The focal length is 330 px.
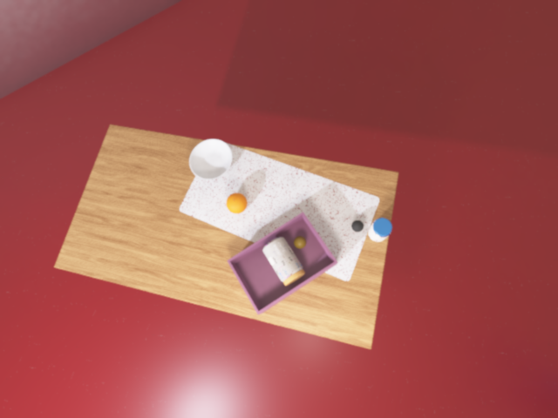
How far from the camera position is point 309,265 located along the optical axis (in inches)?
44.33

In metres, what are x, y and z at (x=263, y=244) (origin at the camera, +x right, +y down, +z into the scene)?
(-0.053, 0.123, 1.150)

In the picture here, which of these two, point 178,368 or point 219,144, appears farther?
point 178,368

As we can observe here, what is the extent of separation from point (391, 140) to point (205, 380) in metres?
1.898

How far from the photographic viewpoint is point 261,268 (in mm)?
1143

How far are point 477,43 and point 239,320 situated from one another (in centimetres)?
246.6

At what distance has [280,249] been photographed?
106.9 cm

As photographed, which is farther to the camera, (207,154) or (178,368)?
(178,368)

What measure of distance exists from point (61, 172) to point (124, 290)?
3.408 ft

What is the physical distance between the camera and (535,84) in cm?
217.9

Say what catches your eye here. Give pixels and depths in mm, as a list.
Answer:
- jar (380, 229): 1033 mm
- bowl (210, 159): 1277 mm

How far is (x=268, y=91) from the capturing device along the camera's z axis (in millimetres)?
2409

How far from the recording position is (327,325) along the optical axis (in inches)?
42.20

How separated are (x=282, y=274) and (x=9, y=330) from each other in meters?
2.172

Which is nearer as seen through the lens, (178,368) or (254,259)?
(254,259)

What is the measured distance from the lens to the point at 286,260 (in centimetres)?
105.7

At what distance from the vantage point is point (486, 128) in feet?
7.022

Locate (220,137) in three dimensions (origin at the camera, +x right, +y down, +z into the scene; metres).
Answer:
(-0.420, -0.513, 2.358)
